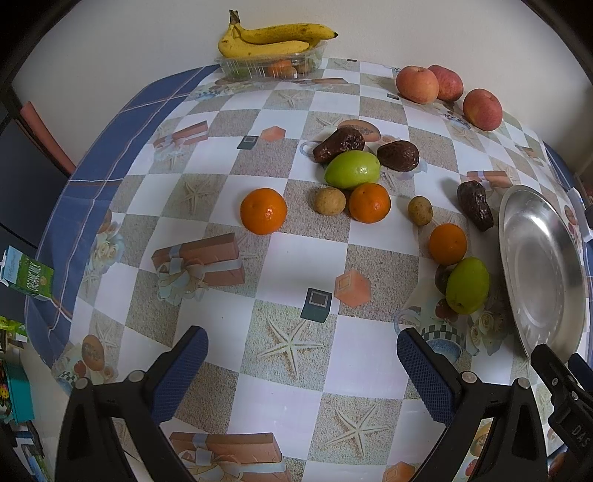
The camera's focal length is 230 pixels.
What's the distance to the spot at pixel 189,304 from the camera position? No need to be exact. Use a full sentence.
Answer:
Looking through the camera, the spot at pixel 189,304 is about 180 millimeters away.
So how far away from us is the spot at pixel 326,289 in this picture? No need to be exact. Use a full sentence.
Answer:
The spot at pixel 326,289 lies at roughly 179 millimeters from the camera.
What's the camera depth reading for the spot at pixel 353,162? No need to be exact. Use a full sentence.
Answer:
In camera coordinates, the spot at pixel 353,162 has a depth of 185 millimeters.
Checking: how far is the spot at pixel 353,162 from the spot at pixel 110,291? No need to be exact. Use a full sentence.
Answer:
The real-world distance between the spot at pixel 353,162 and the spot at pixel 110,291 is approximately 285 millimeters.
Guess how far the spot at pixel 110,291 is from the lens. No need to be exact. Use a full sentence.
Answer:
The photo places the spot at pixel 110,291 at a depth of 187 millimeters.
